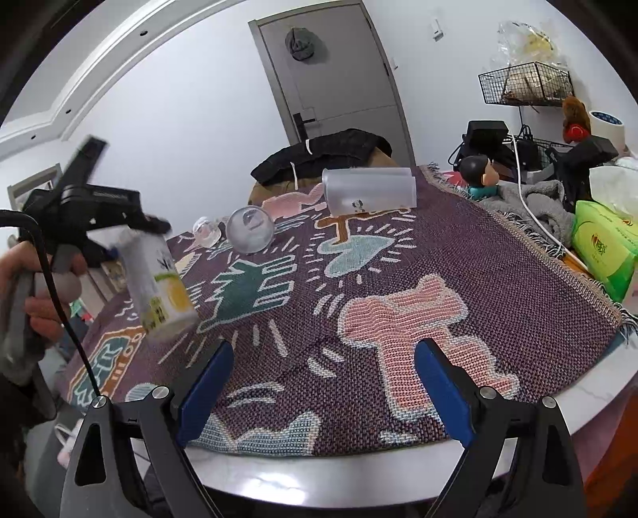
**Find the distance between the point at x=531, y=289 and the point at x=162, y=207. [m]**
Around 2.382 meters

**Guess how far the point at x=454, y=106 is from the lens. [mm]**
Around 815 millimeters

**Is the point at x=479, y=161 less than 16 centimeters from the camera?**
No

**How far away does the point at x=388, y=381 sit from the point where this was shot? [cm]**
Around 15.4 centimeters

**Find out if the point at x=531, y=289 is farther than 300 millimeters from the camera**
No

